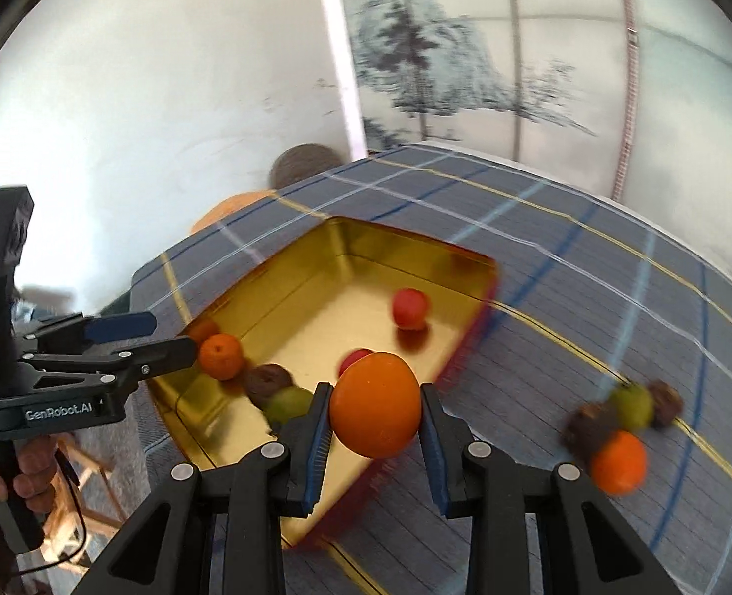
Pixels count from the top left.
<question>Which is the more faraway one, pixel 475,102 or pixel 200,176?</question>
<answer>pixel 200,176</answer>
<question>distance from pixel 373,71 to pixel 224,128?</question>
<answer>~82 cm</answer>
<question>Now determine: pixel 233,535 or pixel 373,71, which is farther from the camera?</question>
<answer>pixel 373,71</answer>
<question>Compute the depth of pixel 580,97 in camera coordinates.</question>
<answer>~56 cm</answer>
